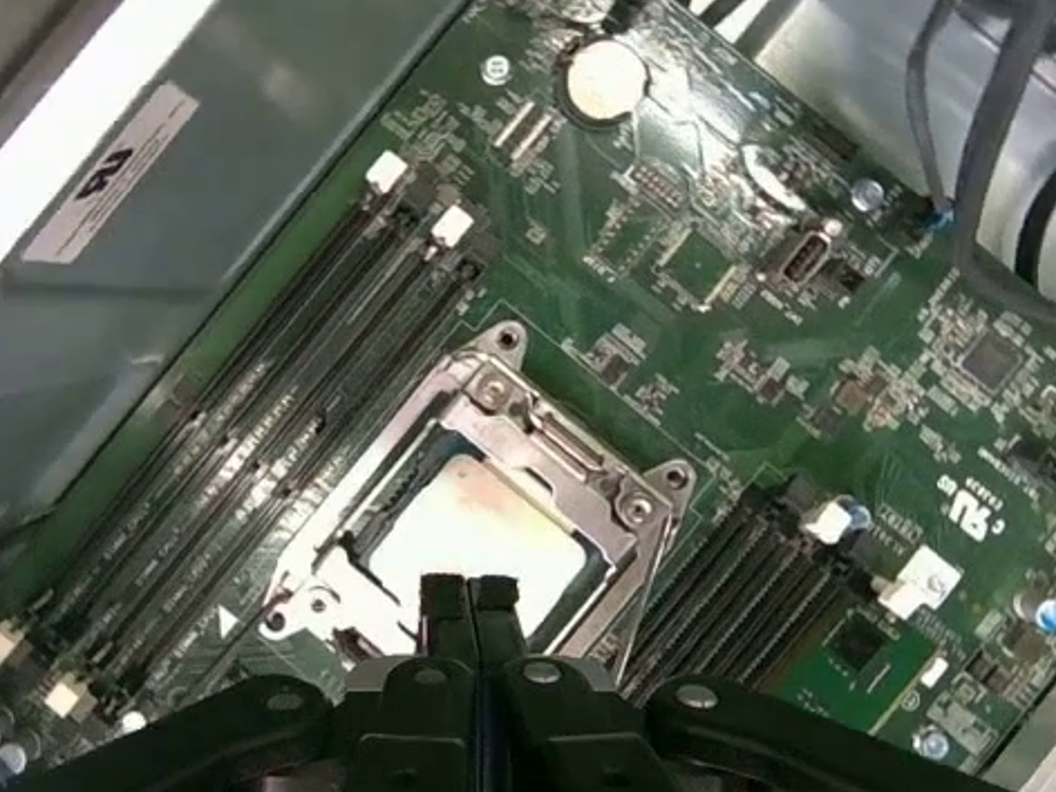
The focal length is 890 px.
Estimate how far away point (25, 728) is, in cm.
22.7
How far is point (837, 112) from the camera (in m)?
0.242
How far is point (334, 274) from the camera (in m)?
0.228
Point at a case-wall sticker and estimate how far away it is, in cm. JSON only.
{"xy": [128, 171], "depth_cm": 12.4}
